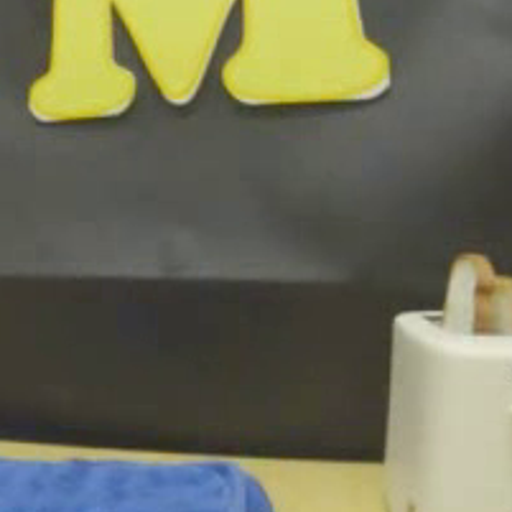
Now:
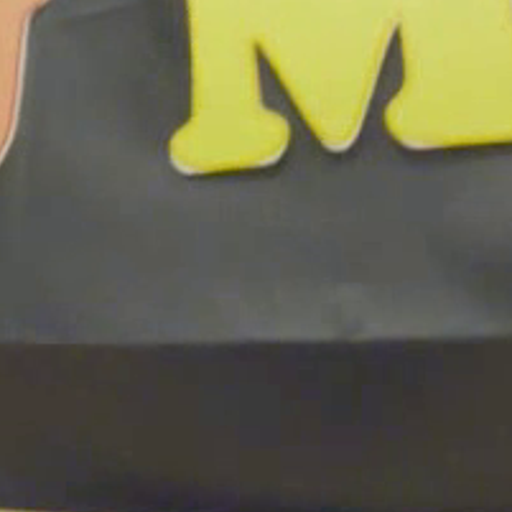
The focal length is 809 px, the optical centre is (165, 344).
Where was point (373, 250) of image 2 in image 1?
[205, 198]
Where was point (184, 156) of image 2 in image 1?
[40, 105]
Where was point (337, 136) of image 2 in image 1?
[178, 90]
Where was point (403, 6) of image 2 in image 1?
out of view
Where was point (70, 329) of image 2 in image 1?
out of view
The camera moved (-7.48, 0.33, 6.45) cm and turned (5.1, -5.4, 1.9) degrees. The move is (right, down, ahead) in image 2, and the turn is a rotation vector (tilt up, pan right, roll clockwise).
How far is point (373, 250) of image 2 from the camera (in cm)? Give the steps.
Match in image 1: (205, 198)
Lens distortion: too large to triangulate
Depth ≈ 64.0 cm
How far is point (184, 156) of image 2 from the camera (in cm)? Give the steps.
Match in image 1: (40, 105)
Lens distortion: too large to triangulate
Depth ≈ 72.1 cm
